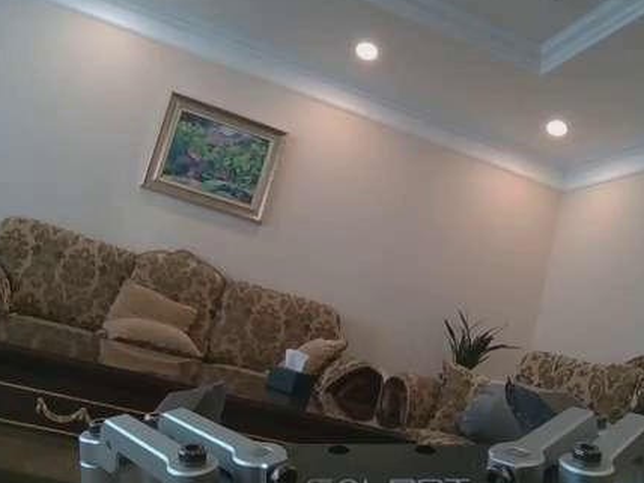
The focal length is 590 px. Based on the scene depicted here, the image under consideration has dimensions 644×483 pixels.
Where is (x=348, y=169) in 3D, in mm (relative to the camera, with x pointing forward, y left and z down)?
(4170, -187, -507)

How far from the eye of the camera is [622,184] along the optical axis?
4.026 metres

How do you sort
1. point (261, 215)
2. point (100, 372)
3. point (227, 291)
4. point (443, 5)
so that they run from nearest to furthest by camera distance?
point (100, 372) < point (443, 5) < point (227, 291) < point (261, 215)

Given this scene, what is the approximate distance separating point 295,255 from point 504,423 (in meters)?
2.003

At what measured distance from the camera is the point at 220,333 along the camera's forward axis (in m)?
3.478

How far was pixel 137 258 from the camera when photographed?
3.539 meters

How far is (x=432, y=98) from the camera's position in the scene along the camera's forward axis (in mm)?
4159

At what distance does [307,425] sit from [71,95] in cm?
290.5

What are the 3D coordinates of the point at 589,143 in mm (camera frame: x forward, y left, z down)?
(4182, -1921, -704)

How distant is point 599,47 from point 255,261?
2384 mm

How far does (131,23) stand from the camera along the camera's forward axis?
3868mm

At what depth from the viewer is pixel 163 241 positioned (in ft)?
12.410

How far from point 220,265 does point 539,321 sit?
2.428 metres

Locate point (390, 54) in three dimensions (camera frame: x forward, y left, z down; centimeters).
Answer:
(372.7, -43.2, -117.6)

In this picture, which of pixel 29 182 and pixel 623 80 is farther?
pixel 29 182

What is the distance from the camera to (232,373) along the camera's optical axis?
90.77 inches

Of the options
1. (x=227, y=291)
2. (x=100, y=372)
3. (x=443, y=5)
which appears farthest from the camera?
(x=227, y=291)

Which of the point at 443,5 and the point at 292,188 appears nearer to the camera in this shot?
the point at 443,5

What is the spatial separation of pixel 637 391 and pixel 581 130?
87.57 inches

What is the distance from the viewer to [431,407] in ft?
9.053

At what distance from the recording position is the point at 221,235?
388.6 cm

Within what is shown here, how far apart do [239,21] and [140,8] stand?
67.5 cm

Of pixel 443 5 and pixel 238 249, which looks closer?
pixel 443 5
